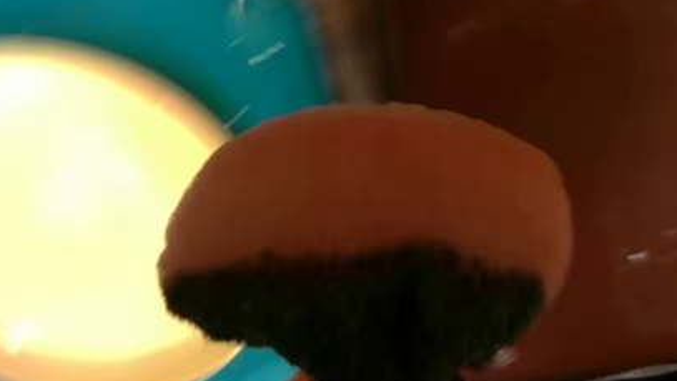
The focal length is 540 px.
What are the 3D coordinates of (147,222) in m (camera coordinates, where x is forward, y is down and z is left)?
(0.262, 0.014, 0.088)

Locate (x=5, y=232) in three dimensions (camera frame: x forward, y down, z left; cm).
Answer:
(26.5, 1.9, 15.3)

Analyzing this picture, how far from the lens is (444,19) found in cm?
21.5

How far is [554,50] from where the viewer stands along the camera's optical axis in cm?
21.9

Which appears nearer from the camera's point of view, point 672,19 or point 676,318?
point 672,19

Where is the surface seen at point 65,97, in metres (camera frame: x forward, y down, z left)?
(0.233, -0.039, 0.113)

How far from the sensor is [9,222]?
10.35 inches

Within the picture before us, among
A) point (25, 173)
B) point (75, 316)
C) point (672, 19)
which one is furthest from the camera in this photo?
point (75, 316)

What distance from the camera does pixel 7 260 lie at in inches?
10.75

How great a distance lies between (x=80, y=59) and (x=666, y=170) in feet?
0.879

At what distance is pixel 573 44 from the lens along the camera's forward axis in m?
0.217

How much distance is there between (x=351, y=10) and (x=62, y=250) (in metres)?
0.178

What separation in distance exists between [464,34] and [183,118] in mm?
125

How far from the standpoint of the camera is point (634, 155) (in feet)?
0.797

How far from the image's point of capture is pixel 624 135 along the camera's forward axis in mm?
238

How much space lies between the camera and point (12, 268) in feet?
0.903

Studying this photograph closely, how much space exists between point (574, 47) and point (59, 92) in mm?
217

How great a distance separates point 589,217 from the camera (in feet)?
0.852

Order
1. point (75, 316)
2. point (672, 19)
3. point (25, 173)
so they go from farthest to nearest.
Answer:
point (75, 316) > point (25, 173) > point (672, 19)

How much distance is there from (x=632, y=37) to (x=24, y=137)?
26.4cm

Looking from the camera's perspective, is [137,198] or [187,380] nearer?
[137,198]

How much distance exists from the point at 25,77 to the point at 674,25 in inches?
10.69
